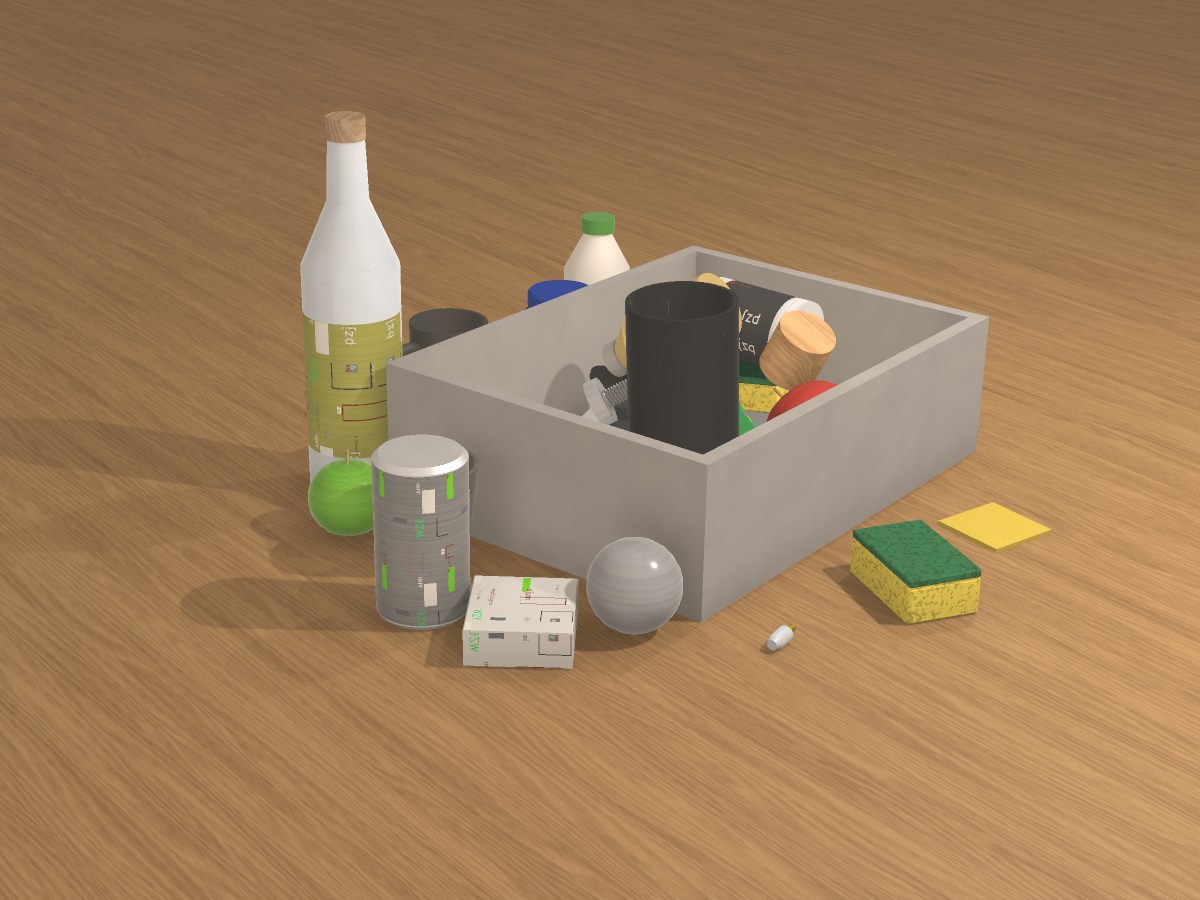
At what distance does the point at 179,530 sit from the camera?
1495 mm

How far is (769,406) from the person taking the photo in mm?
1647

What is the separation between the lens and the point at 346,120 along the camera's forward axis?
144.5cm

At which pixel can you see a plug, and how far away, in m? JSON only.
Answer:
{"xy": [781, 637], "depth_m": 1.332}

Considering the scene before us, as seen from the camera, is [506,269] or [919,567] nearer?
[919,567]

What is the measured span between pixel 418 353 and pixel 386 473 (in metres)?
0.221

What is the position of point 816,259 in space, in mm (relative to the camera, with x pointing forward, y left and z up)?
(2149, -237, 209)

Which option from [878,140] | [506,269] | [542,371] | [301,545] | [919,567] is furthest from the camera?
[878,140]

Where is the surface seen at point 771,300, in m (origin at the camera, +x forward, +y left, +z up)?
(1.626, -0.142, 0.124)

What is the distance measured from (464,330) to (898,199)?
0.842 m

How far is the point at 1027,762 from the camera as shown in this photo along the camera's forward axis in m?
1.211

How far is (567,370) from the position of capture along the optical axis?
166.0cm

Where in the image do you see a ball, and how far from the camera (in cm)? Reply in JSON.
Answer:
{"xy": [634, 585], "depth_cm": 131.6}

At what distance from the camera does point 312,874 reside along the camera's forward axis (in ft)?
3.582

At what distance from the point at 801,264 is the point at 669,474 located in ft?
2.726

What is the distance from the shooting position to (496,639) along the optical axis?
1300 mm

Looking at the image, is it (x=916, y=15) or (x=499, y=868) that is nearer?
(x=499, y=868)

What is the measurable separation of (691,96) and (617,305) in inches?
48.85

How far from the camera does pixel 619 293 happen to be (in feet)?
5.548
